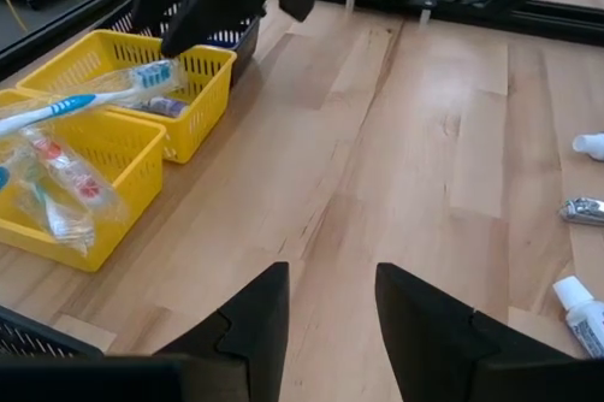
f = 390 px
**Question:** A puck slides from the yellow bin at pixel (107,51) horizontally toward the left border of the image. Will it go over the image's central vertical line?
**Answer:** no

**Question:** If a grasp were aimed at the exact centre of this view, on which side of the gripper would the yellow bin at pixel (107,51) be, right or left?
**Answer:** left

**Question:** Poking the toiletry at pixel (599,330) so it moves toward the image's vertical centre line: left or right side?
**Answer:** right

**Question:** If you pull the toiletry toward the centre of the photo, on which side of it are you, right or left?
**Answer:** left

